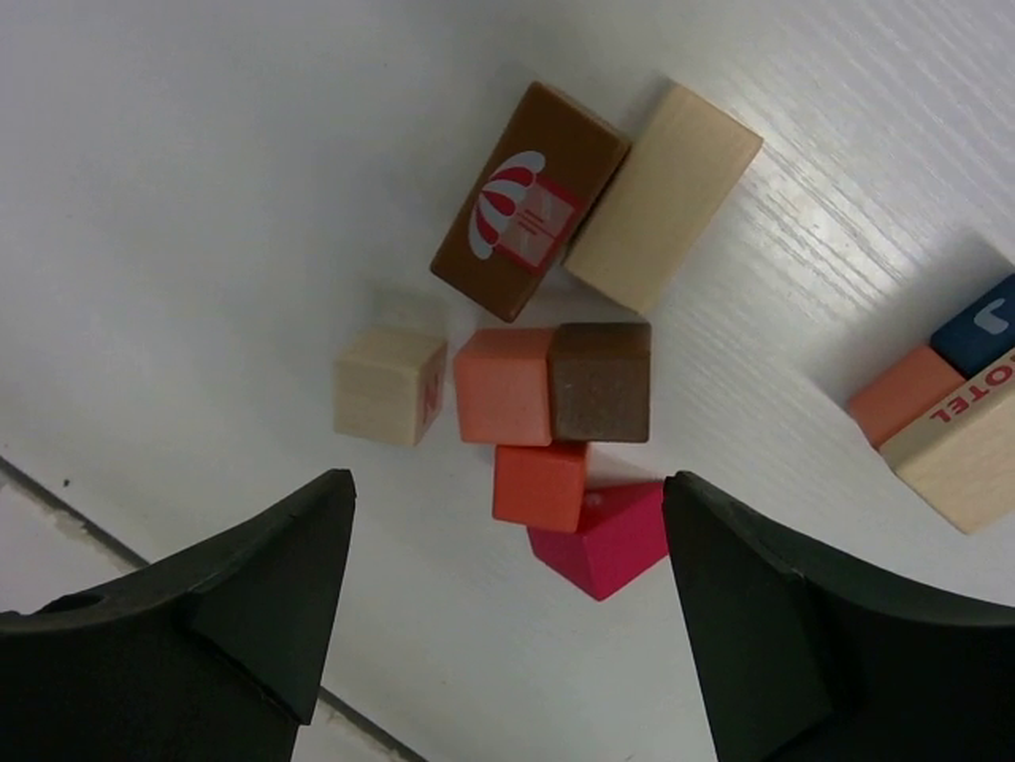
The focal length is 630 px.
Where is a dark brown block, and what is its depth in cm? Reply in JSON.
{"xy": [555, 157], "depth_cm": 16.4}
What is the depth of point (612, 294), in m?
0.191
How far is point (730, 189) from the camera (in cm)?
17.3
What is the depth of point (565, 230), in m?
0.171
